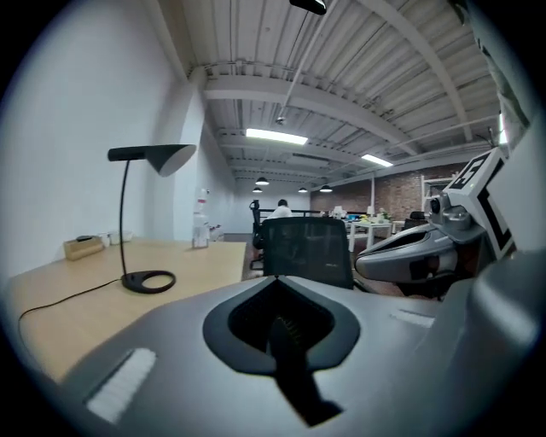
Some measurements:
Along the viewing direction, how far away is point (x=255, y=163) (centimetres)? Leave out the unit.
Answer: 477.4
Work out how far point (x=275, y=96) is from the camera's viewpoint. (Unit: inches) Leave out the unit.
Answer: 55.9
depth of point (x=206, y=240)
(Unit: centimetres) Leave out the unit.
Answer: 77.3
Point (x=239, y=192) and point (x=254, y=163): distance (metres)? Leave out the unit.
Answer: 1.293
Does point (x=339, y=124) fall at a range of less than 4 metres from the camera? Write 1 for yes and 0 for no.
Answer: 1
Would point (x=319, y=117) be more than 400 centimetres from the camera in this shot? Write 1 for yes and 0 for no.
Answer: 0
